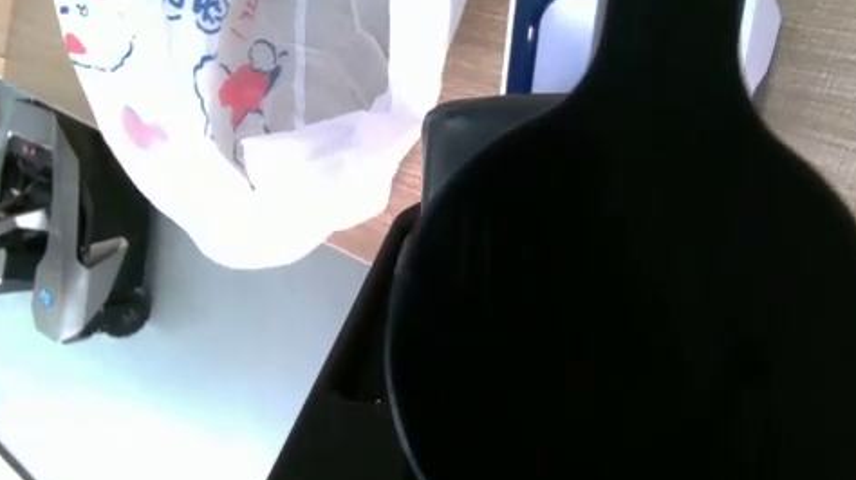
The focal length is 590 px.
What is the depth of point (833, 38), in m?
0.239
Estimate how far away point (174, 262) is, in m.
1.505
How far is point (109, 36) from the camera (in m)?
0.306
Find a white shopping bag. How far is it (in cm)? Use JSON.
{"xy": [255, 36], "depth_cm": 40.1}
